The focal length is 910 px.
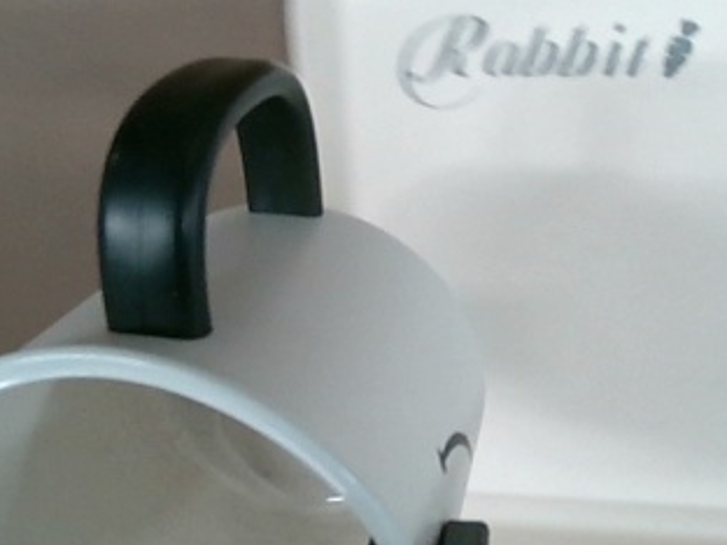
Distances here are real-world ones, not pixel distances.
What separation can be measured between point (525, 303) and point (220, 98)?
0.547ft

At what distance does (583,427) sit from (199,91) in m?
0.202

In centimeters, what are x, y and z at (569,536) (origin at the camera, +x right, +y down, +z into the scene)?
(7.4, 9.4, 31.6)

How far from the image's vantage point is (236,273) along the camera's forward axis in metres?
0.159

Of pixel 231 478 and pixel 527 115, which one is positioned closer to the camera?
pixel 231 478

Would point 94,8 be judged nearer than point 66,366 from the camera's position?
No

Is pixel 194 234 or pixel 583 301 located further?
pixel 583 301

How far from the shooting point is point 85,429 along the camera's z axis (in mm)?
191

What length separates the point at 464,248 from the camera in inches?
11.36

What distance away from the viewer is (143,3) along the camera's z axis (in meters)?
0.291

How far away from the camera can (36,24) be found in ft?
0.994

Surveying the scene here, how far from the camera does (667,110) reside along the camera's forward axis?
0.256 meters

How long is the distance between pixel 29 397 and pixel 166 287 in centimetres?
5.1

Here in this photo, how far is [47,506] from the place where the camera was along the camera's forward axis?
0.604 ft

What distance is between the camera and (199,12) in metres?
0.286

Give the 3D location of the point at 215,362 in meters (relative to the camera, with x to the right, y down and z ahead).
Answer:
(-0.021, 0.013, 0.134)

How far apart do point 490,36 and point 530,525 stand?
0.562ft

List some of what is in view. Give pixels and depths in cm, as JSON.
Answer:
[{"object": "cup", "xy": [196, 464], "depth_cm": 22.3}]
